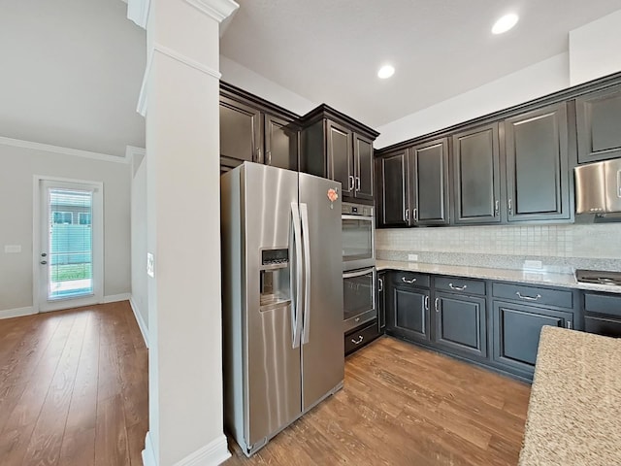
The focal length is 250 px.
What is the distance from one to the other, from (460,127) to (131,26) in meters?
3.27

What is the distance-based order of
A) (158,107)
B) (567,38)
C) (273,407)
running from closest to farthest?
(158,107) < (273,407) < (567,38)

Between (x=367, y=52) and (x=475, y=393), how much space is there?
3.13 meters

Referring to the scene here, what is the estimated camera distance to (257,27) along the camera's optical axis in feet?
6.55

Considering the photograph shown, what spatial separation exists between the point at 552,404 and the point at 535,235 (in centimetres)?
266

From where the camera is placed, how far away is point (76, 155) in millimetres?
4621

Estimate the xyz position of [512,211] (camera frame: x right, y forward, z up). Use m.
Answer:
(2.00, 2.43, 0.22)

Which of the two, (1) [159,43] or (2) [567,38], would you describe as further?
(2) [567,38]

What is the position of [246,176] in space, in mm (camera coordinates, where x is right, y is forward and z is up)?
(-385, 1486, 344)

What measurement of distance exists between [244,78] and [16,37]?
1.85m

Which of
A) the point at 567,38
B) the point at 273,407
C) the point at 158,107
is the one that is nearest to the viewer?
the point at 158,107

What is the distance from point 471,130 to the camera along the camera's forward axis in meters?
2.67

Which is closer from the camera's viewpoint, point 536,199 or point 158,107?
point 158,107

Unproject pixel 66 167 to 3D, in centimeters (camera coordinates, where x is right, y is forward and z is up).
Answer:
(-452, 454, 121)

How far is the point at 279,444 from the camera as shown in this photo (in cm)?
157

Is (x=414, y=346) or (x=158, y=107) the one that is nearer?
(x=158, y=107)

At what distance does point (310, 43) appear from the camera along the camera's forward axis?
2.17 metres

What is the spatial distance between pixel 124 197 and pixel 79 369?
3.72m

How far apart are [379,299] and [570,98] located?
2.58 metres

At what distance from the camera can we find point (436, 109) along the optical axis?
328cm

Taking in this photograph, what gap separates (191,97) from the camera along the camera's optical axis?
4.67 feet

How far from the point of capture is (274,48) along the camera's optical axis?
223cm

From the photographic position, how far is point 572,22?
2.03 m
